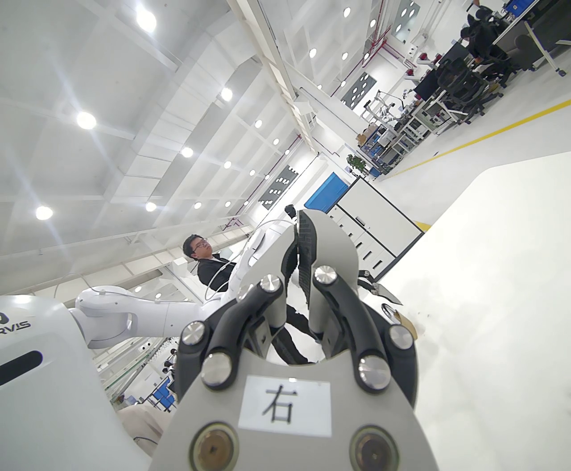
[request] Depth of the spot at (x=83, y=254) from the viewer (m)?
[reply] Approx. 3.62 m.
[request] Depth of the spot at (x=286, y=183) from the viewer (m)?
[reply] Approx. 6.37 m.
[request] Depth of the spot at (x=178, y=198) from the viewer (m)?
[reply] Approx. 4.64 m.
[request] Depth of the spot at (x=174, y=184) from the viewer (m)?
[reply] Approx. 4.34 m.
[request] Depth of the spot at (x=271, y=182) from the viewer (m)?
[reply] Approx. 6.46 m.
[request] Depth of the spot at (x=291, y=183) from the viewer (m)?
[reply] Approx. 6.36 m.
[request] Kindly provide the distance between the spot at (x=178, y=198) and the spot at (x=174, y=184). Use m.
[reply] Approx. 0.40 m.
